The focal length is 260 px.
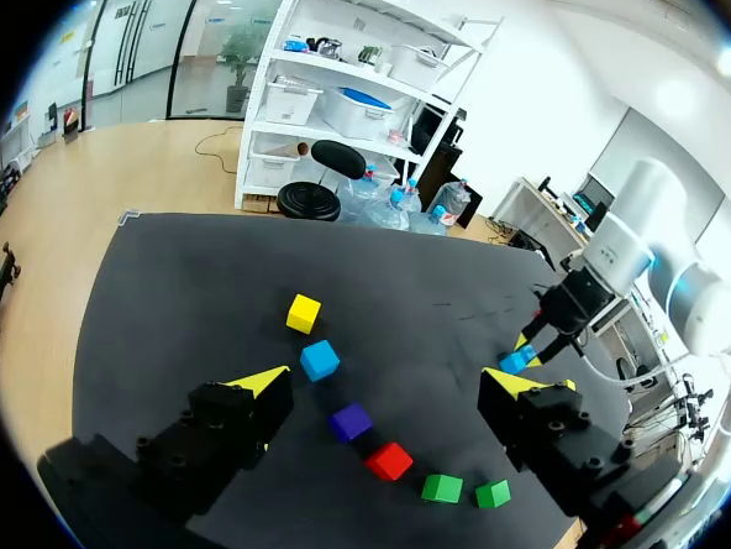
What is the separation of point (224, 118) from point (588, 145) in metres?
4.301

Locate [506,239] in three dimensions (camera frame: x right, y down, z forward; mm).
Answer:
(1574, -400, 2587)

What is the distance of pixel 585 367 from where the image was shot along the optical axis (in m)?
0.459

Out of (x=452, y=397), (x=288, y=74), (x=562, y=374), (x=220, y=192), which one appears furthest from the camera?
(x=220, y=192)

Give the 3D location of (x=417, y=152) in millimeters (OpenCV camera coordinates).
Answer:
(347, -834, 1616)

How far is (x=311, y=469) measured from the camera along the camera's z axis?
19.5 cm

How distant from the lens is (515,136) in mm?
1923

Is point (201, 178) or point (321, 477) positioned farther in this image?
point (201, 178)

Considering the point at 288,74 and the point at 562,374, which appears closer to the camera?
the point at 562,374

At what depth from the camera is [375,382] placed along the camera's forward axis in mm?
286

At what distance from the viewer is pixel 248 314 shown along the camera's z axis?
28.4 cm

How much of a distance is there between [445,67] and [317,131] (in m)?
0.809

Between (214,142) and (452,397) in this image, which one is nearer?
(452,397)

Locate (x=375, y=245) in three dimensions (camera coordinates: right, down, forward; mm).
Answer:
(19, -52, 463)

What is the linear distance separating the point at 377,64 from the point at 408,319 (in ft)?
4.751

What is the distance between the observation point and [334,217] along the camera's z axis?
1179 millimetres

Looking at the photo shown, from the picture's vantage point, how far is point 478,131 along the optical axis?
1.893 m

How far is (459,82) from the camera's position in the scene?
1559 mm

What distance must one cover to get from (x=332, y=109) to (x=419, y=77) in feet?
1.732

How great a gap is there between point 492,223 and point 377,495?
3.000m

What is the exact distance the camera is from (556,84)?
1.459 m

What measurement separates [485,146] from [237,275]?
243.0 centimetres

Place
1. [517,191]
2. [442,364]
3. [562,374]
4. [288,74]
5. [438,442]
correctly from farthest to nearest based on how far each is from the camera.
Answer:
[517,191] → [288,74] → [562,374] → [442,364] → [438,442]
